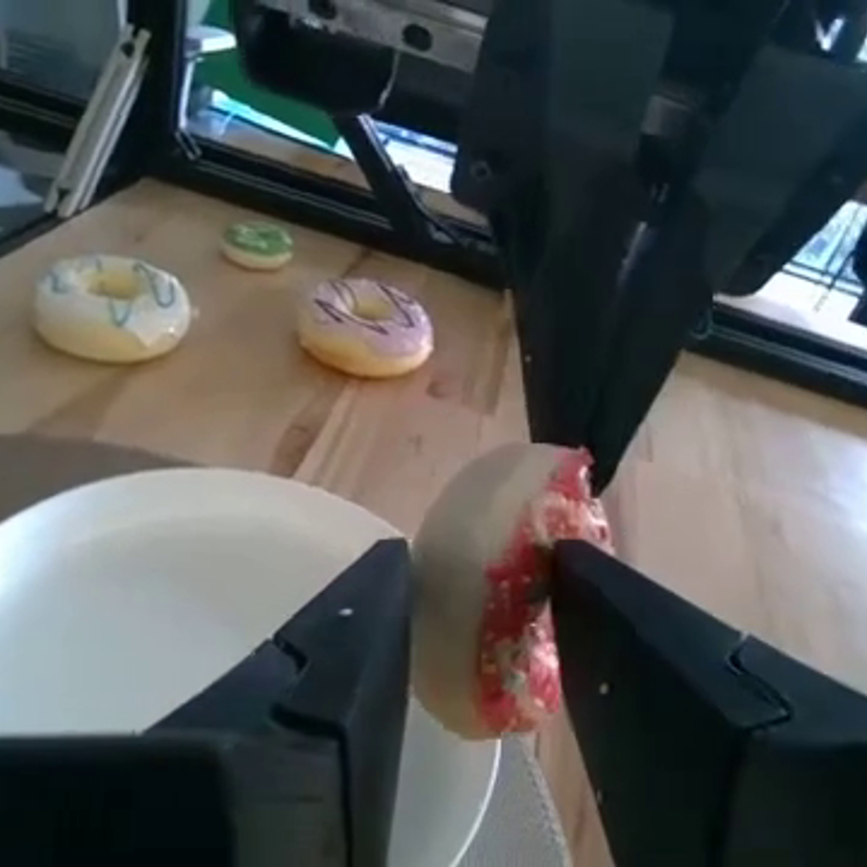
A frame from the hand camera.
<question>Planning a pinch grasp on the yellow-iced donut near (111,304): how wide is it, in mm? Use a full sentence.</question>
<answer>The true width of the yellow-iced donut near (111,304) is 77 mm.</answer>
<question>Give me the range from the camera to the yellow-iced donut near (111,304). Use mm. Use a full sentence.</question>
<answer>Relative to the camera, the yellow-iced donut near (111,304) sits at a depth of 409 mm.</answer>
